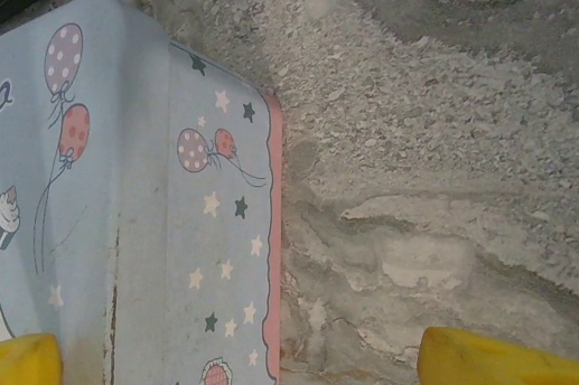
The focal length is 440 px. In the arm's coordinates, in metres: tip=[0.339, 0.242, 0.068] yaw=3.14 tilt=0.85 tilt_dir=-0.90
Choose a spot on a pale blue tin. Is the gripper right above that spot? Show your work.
Pale blue tin: pixel (158, 199)
Going straight down, the gripper lands at: (339, 324)
Offset right in the picture ~ -0.013 m
Offset up in the picture ~ 0.033 m
Picture right, in the arm's axes = (cos(yaw), sin(yaw)) = (cos(3.14), sin(3.14)) = (-1.000, 0.002)
Picture up, in the arm's axes = (-sin(yaw), cos(yaw)) = (-0.002, -1.000)
Move = offset right * picture right + offset up * picture up = -0.013 * (-1.000, 0.002) + 0.033 * (-0.002, -1.000) = (0.013, -0.033) m
Goal = tip + move = (0.339, 0.242) + (0.013, -0.033) = (0.352, 0.209) m
Length of the move = sqrt(0.013**2 + (-0.033)**2) = 0.035 m
Lined up (within 0.02 m)? 0.035 >= 0.02, so no
